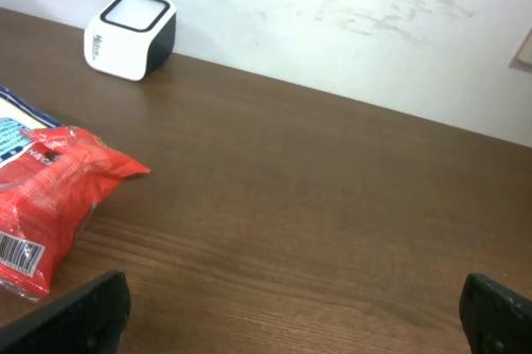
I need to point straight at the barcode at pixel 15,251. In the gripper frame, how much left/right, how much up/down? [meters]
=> It's 0.179 meters left and 0.071 meters down.
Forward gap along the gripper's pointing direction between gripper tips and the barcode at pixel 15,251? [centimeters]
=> Something like 10.2 centimeters.
